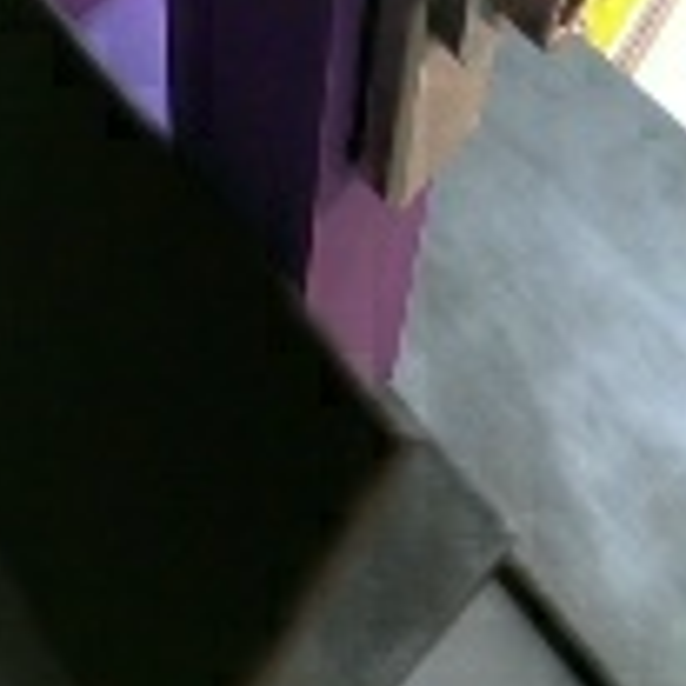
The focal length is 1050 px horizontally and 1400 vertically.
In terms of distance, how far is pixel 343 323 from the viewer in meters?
0.157

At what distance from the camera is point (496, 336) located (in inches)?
15.53

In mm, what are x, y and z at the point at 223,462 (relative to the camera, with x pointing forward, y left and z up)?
(132, 15, -11)

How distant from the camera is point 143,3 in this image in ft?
0.628

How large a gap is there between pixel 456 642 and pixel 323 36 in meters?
0.182

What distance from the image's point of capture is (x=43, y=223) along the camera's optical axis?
0.482ft

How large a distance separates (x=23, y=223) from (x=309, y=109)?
0.050 metres

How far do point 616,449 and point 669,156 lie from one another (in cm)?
12.9

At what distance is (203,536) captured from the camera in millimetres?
132

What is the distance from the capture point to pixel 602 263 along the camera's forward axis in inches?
16.58

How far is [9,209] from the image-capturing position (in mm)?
150

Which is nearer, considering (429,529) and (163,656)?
(163,656)

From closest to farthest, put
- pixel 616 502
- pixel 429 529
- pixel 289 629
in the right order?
pixel 289 629 < pixel 429 529 < pixel 616 502

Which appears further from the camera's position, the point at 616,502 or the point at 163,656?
the point at 616,502

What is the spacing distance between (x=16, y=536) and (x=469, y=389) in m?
0.253

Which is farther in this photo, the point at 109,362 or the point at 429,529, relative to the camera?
the point at 429,529

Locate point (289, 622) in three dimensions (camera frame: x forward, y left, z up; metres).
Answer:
(0.128, 0.007, -0.025)

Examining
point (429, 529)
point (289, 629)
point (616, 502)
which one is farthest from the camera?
point (616, 502)

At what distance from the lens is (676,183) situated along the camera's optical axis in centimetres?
45.3

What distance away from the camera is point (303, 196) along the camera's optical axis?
13.3 cm

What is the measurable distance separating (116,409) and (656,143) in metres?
0.371

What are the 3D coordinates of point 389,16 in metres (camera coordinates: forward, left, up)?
(0.116, -0.005, 0.027)

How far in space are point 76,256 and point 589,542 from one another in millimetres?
251
